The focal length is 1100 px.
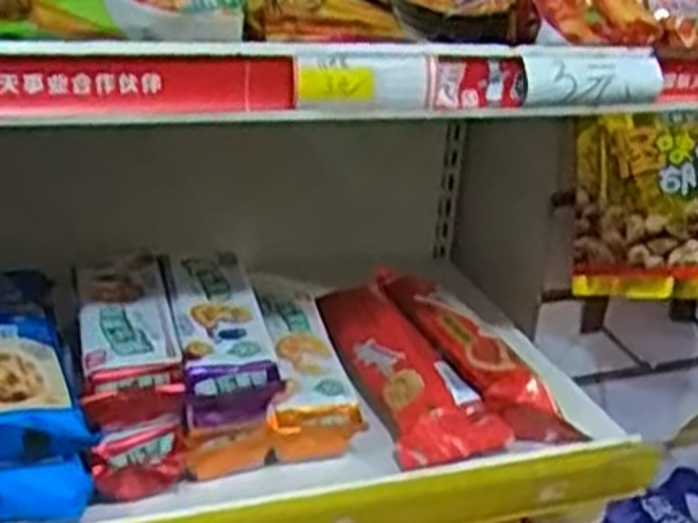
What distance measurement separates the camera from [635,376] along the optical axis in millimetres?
1030

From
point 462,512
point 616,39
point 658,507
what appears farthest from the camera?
point 658,507

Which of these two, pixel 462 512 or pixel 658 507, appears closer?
pixel 462 512

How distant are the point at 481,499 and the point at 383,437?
84 mm

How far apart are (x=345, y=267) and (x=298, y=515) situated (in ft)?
1.380

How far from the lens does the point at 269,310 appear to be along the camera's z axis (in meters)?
0.808

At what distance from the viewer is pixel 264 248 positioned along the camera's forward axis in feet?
3.232

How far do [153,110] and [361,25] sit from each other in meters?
0.115

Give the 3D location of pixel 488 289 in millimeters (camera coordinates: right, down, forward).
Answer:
(137, 27, 1077)

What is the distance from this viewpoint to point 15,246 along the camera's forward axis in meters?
0.834

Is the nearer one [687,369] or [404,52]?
[404,52]

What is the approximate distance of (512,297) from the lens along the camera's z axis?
1045 millimetres

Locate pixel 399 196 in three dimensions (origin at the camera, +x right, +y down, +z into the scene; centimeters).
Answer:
(4.6, -5.9, 99.9)

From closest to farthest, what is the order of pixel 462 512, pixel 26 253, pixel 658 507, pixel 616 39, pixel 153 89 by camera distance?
pixel 153 89 → pixel 616 39 → pixel 462 512 → pixel 26 253 → pixel 658 507

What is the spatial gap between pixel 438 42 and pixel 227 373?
229 mm

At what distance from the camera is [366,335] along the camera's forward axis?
828mm

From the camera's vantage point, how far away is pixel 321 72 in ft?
1.831

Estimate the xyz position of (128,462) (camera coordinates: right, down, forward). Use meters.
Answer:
(-0.129, 0.118, 0.667)

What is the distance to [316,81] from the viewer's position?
0.560 meters

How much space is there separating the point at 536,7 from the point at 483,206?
438 mm

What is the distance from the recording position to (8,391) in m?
0.642

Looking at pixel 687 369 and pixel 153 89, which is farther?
pixel 687 369

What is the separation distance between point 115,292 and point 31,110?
0.802 feet
